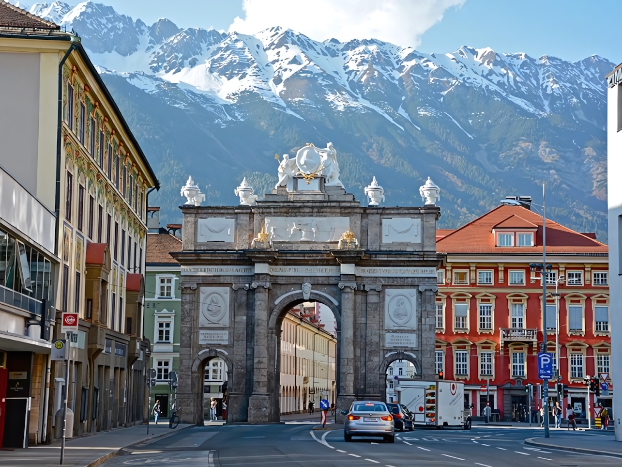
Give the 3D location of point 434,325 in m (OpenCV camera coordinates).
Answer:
(8.45, 6.26, 68.97)

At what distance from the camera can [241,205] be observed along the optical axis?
7079 cm

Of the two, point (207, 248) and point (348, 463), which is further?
point (207, 248)

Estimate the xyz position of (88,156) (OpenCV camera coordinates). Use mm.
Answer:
(-9297, -3223, 42150)

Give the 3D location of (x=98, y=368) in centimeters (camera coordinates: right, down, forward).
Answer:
(-979, 623, 4649)

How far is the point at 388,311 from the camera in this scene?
69147mm

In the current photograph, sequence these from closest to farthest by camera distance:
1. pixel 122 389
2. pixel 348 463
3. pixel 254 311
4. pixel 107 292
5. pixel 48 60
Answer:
1. pixel 348 463
2. pixel 48 60
3. pixel 107 292
4. pixel 122 389
5. pixel 254 311

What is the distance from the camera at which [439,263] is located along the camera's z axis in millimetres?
69224

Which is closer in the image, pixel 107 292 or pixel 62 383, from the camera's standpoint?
pixel 62 383

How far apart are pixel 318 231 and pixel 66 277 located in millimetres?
32481

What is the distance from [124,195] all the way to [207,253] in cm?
1633

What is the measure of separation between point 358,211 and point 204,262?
443 inches

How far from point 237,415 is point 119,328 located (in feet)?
55.0

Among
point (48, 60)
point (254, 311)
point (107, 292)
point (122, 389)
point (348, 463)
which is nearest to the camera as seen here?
point (348, 463)

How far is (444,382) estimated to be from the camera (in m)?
61.9

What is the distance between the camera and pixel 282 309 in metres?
69.7

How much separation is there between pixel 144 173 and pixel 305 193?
1339cm

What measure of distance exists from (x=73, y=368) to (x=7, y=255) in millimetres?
12815

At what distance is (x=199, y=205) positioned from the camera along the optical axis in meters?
72.2

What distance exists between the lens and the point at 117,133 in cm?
5018

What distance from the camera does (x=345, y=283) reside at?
68.3m

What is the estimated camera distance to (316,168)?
7056 centimetres

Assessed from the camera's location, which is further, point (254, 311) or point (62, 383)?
point (254, 311)
